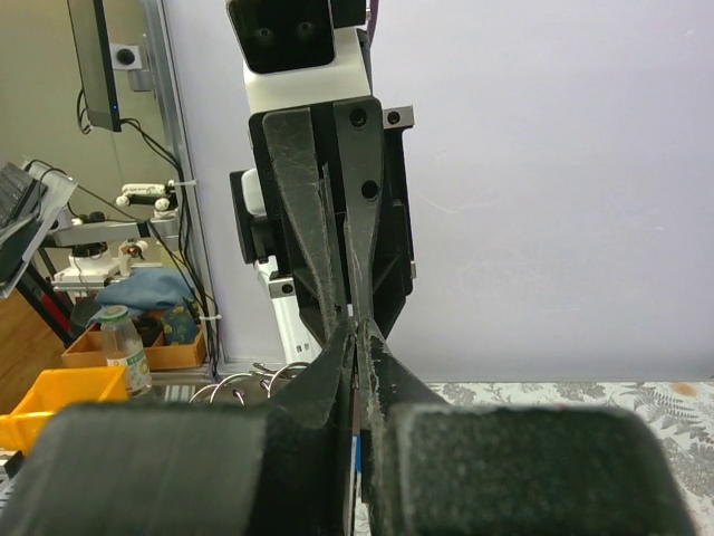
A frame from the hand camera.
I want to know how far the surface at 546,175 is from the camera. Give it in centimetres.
73.9

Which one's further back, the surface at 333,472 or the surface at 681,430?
surface at 681,430

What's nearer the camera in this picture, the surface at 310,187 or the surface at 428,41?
surface at 310,187

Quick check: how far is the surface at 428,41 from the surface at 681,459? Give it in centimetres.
72.9

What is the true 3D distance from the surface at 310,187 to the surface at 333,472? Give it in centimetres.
15.0

